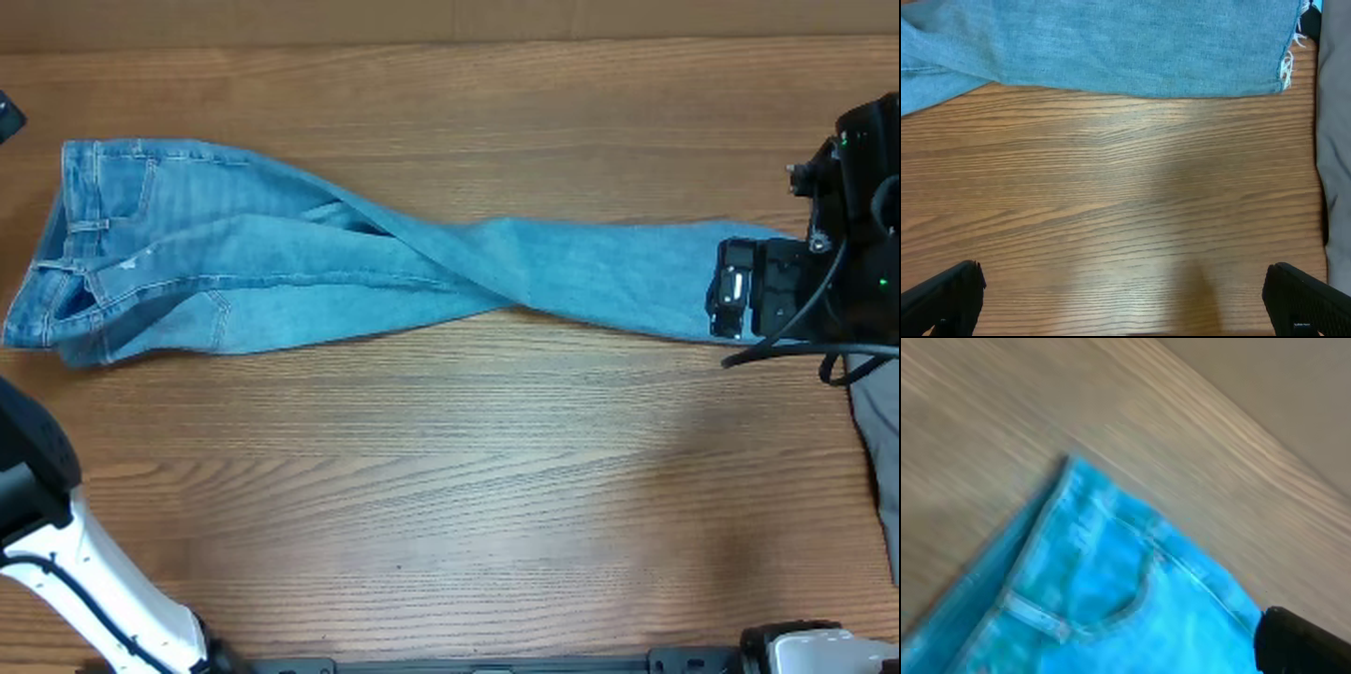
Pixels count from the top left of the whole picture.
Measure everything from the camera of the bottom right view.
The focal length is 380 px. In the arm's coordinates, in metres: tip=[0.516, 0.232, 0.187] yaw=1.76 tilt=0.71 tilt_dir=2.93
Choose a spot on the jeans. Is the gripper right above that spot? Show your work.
Jeans: pixel (1102, 590)
Going straight down, the gripper lands at: (993, 580)
Offset right in the picture ≈ 0.081 m
Offset up in the picture ≈ -0.008 m
Picture right, in the arm's axes = (cos(yaw), sin(yaw)) = (cos(1.76), sin(1.76)) = (-0.188, 0.982)
Picture up, in the arm's axes = (-sin(yaw), cos(yaw)) = (-0.982, -0.188)
Move = offset right * picture right + offset up * picture up = 0.081 * (-0.188, 0.982) + (-0.008) * (-0.982, -0.188) = (-0.007, 0.081) m
Goal = tip + move = (0.516, 0.232) + (-0.007, 0.081) = (0.509, 0.313) m
Length of the move = sqrt((-0.007)^2 + 0.081^2) = 0.081 m
Lined up (within 0.02 m)? 0.081 >= 0.02, so no
